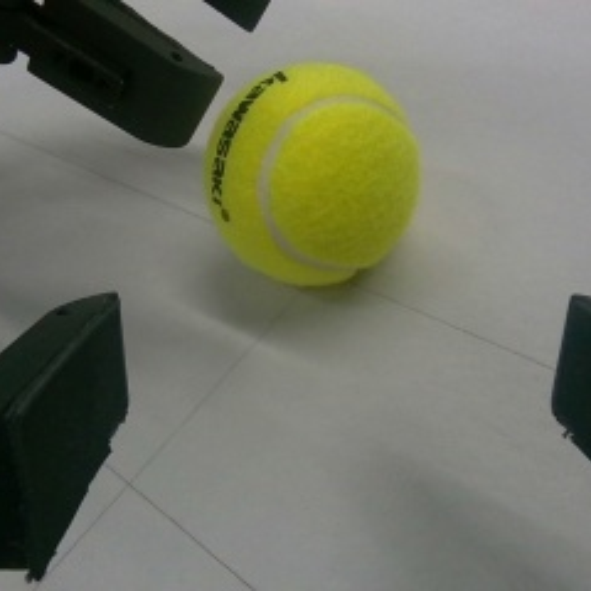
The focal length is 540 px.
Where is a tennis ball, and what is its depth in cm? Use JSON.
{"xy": [311, 161], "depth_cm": 13.8}
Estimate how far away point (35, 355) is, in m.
0.075
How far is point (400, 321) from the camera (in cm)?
17.0
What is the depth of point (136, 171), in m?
0.245
